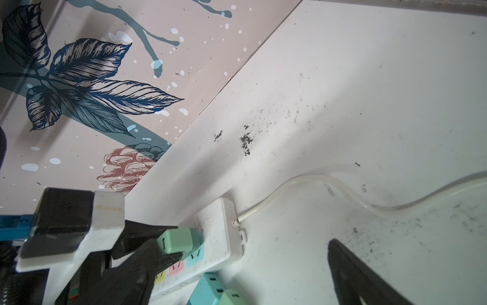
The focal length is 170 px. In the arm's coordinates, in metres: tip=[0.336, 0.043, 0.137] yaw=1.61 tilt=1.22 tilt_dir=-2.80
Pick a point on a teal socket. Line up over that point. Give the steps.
Teal socket: pixel (195, 255)
Spot straight below the gripper: (319, 264)
Gap right in the picture ≈ -0.152 m
Gap up in the picture ≈ 0.017 m
Picture right, in the arm's axes = (cos(yaw), sin(yaw)) = (cos(1.61), sin(1.61)) = (-0.039, 0.999)
Picture up, in the arm's axes = (-sin(yaw), cos(yaw)) = (-0.999, -0.039)
Move = gap right · picture right + gap up · picture up = -0.152 · (-0.039, 0.999) + 0.017 · (-0.999, -0.039) = (-0.011, -0.153) m
New position = tip + move = (0.336, 0.043) + (-0.011, -0.153) = (0.325, -0.110) m
Length of the move = √((-0.011)² + (-0.153)²) = 0.153 m
Lined up already (within 0.02 m)? 0.153 ≥ 0.02, so no
